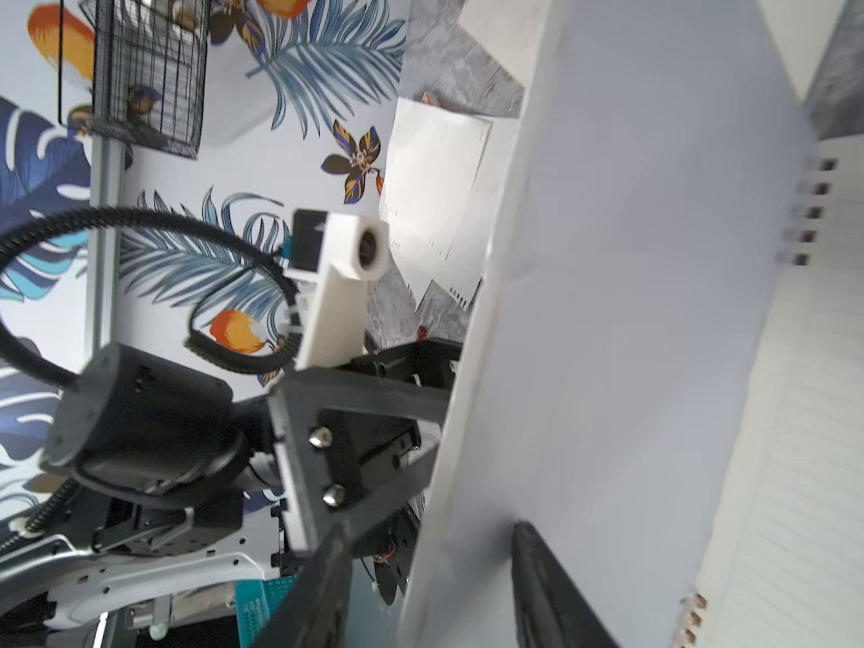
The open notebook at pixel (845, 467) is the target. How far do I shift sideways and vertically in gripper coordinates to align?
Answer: 0.168 meters to the right and 0.028 meters down
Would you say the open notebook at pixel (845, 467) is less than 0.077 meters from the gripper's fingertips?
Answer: no
